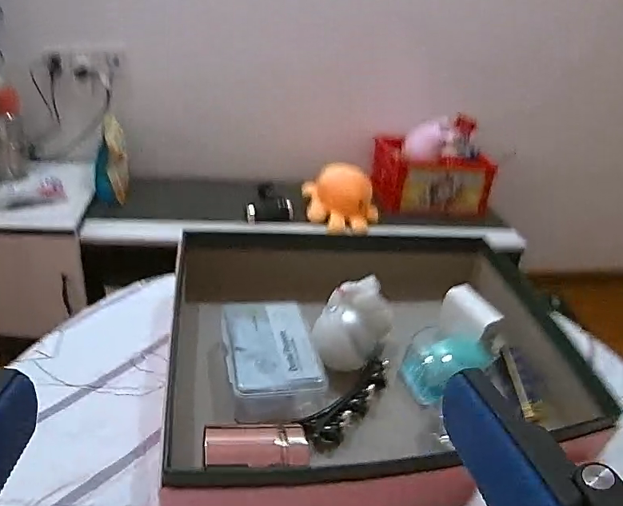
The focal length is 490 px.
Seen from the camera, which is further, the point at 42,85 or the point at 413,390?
the point at 42,85

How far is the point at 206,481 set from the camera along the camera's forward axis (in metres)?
0.207

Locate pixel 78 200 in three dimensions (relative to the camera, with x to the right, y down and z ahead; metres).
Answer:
(-0.572, -0.129, 1.117)

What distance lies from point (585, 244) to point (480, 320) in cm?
184.8

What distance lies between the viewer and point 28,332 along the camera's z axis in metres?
1.153

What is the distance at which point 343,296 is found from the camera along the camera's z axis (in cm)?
35.8

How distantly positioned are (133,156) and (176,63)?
0.304m

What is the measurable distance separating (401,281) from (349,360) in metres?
0.133

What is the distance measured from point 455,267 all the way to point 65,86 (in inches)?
47.13

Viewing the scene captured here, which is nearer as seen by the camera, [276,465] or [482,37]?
[276,465]

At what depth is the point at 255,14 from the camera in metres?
1.225

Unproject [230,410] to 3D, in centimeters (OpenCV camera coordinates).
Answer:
(-5.0, 10.2, 30.5)

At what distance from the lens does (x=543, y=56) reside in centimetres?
143.8

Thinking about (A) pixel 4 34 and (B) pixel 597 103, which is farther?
(B) pixel 597 103

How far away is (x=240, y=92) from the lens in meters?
1.326

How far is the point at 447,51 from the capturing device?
4.519 feet

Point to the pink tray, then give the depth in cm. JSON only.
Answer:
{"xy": [288, 504], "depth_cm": 22.2}

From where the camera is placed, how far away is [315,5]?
4.074 ft
